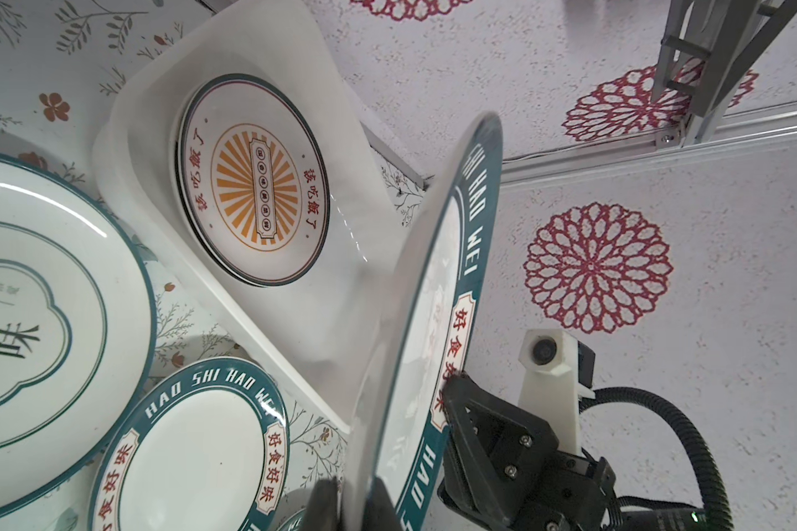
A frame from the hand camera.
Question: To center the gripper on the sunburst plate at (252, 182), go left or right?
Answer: left

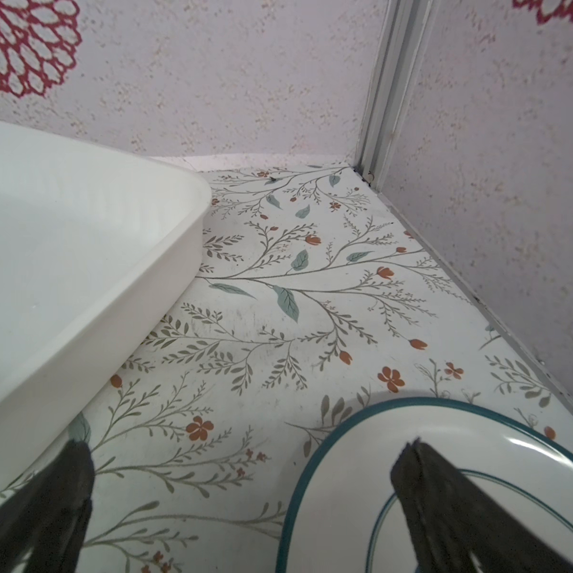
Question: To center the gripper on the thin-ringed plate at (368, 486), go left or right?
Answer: right

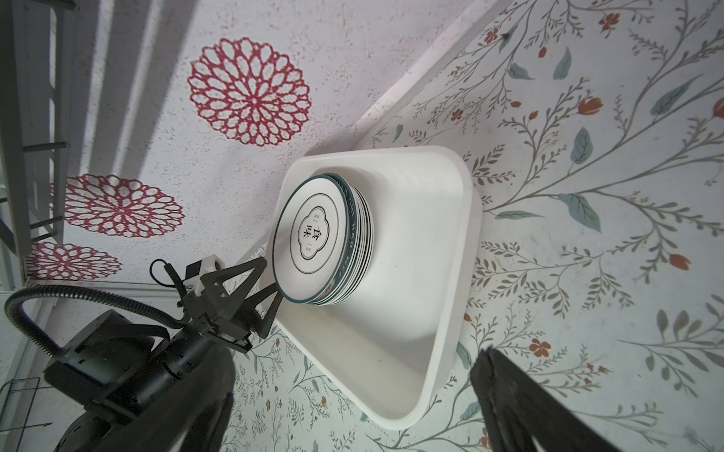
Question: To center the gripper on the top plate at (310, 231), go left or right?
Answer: left

